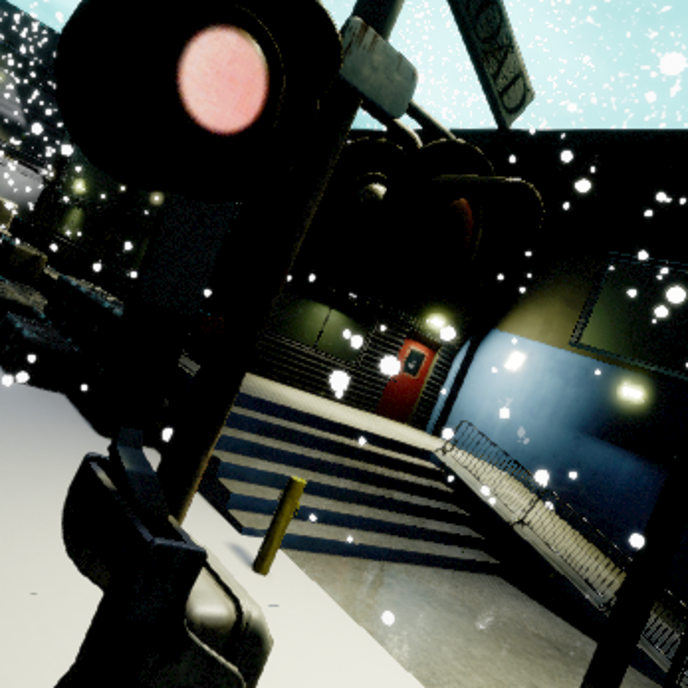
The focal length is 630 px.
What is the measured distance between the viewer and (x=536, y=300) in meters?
18.0

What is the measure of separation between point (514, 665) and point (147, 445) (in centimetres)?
619

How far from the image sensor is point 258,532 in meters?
8.60

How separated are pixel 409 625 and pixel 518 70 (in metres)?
7.27

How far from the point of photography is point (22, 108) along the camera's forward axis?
4164 centimetres

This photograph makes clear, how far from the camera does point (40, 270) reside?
17.3 m

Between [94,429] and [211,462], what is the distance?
2.21 metres

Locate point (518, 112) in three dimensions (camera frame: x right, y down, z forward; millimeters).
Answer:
(816, -1103, 3019)

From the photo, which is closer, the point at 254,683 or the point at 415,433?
the point at 254,683

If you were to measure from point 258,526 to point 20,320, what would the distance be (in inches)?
259

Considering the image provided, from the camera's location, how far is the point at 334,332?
1565 cm

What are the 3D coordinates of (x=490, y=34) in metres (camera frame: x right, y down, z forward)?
(0.64, -1.36, 2.77)

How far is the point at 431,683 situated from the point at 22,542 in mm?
4479

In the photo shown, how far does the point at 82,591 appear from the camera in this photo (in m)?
5.41

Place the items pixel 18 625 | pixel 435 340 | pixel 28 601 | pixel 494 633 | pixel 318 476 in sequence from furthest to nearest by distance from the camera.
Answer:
pixel 435 340 → pixel 318 476 → pixel 494 633 → pixel 28 601 → pixel 18 625

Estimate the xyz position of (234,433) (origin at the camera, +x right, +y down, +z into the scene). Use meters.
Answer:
(-1.76, 1.39, 10.06)

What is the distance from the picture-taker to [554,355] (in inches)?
678

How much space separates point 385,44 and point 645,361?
49.6 feet

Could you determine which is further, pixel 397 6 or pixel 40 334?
pixel 40 334

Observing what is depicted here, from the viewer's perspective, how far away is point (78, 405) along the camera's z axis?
10.7 meters

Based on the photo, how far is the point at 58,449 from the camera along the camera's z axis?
8430 mm

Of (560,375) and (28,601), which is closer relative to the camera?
(28,601)

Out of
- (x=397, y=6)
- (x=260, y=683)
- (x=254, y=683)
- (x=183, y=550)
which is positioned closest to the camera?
(x=183, y=550)
